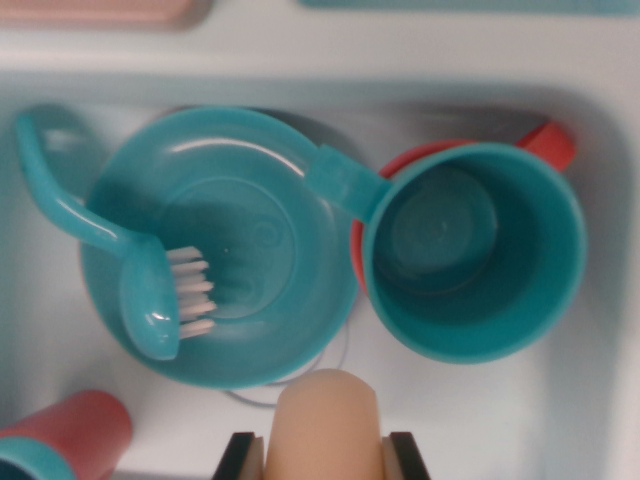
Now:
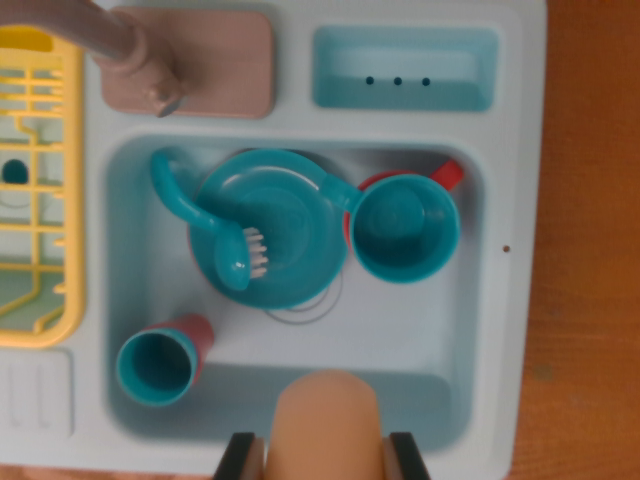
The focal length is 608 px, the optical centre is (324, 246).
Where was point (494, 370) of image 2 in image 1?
out of view
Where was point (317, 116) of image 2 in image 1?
[299, 24]
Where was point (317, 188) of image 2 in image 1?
[304, 175]
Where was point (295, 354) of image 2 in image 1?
hidden
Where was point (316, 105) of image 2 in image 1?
[297, 4]
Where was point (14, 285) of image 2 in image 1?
out of view
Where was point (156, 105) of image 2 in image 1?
out of view
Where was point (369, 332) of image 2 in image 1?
[395, 421]
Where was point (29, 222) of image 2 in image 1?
out of view
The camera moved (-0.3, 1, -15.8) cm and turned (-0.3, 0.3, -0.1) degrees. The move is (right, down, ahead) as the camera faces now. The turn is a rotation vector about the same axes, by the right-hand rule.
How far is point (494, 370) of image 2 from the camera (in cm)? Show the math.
In image 1: out of view, so can't triangulate
Estimated depth ≈ 32.8 cm
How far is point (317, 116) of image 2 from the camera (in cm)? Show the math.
In image 1: (299, 24)
Lens distortion: small
Corrected for the turn = (299, 24) rotated by (0.3, -0.3, 0.1) degrees = (296, 20)
Shift in y = 20 - 116 = -96 px
Pixels from centre = 20 - 246 = -226 px
Depth = (focal length * move down - pixels from centre * move ahead) / shift = (608 * 1 - (-226) * (-15.8)) / (-96) = (608 - 3570.8) / (-96) = -2962.8 / (-96) = 30.9 cm
